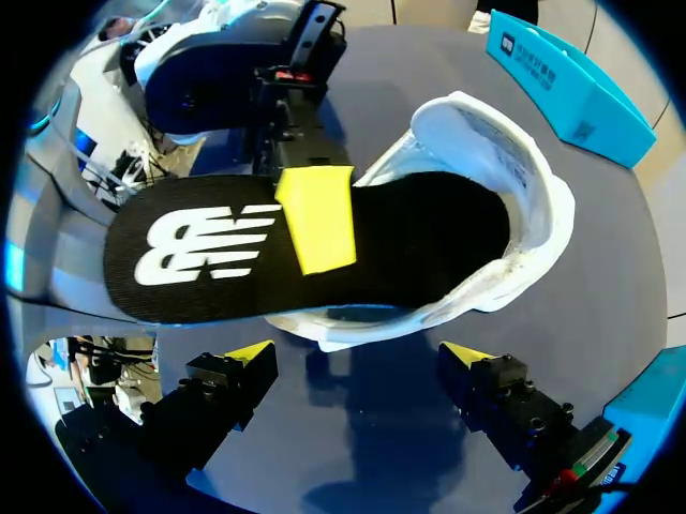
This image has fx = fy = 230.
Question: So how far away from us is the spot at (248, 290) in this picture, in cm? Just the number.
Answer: 7.3

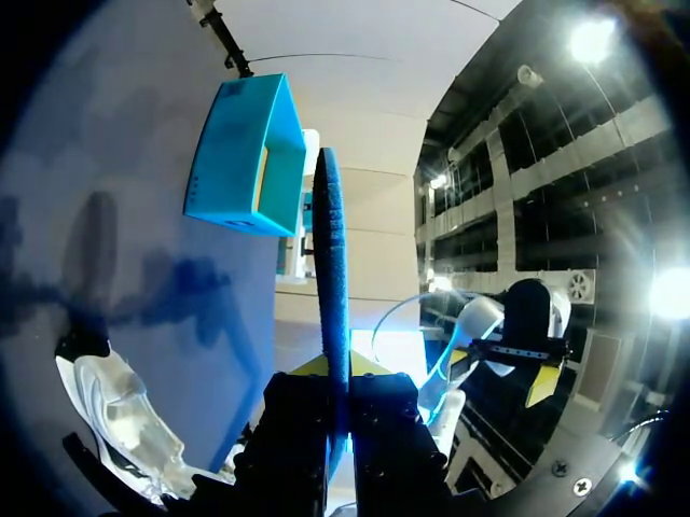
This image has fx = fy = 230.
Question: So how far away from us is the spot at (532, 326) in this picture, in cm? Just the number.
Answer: 19.4

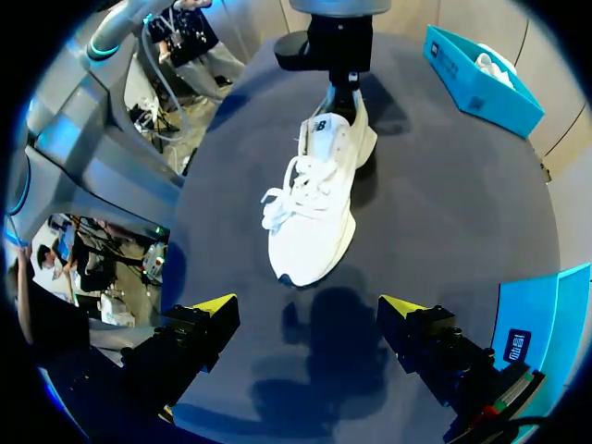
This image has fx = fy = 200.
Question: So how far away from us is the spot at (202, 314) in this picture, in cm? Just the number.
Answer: 7.5

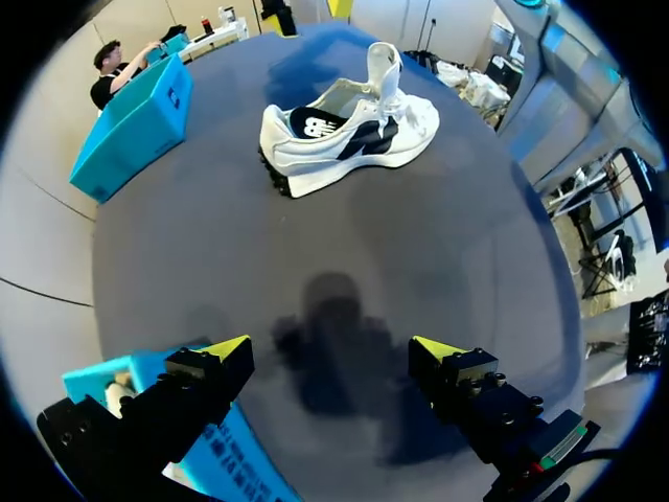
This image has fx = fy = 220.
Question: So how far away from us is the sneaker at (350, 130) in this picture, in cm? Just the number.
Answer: 22.2

